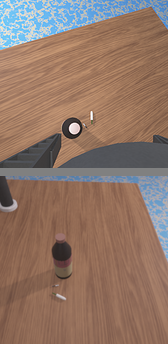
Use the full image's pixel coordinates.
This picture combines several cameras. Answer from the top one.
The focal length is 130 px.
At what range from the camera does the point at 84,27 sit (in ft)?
2.330

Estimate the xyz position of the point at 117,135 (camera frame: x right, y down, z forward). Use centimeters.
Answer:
(15.1, 23.2, 56.9)

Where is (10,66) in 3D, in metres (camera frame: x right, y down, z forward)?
(-0.317, -0.074, 0.574)

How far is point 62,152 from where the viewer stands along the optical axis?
512mm

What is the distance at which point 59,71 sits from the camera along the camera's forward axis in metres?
0.609

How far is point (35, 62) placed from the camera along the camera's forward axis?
60.0 centimetres

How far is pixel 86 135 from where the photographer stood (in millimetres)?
547

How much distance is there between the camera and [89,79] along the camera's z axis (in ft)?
2.049

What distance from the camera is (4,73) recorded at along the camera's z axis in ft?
1.840

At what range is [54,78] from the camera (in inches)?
23.42

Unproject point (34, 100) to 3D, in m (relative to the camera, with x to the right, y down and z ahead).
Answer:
(-0.206, 0.069, 0.551)

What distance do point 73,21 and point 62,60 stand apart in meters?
1.283

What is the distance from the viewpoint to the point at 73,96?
0.585 metres

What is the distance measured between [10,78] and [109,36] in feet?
1.767
